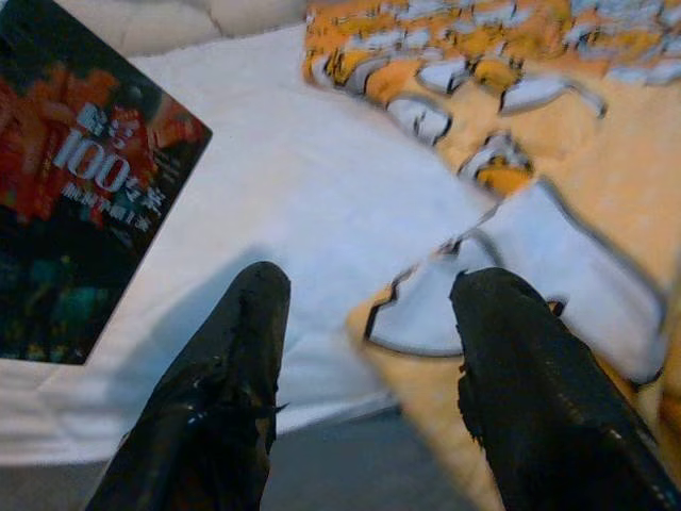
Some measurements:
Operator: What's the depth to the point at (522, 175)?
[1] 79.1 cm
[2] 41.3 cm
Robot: 2
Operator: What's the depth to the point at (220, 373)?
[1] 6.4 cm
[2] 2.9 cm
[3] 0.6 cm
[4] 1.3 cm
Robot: 1
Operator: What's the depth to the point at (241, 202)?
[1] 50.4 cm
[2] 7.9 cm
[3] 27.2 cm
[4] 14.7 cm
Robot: 1
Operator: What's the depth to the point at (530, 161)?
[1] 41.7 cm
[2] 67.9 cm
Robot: 1
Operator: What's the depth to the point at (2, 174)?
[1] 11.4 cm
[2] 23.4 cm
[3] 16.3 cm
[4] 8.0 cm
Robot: 2
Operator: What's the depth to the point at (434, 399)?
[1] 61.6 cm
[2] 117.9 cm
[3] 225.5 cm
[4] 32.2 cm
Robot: 4
